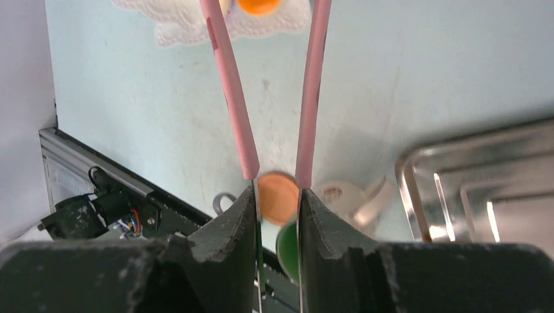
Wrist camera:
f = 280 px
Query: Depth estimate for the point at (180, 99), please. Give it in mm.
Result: ~463 mm.
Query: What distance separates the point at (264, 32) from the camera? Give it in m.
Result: ~0.348 m.
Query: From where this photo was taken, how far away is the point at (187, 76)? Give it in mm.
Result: ~442 mm.
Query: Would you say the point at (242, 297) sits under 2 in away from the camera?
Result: Nope.
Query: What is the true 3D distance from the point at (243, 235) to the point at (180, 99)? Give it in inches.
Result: ~16.6 in.
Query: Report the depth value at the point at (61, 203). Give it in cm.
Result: ~50.3 cm.
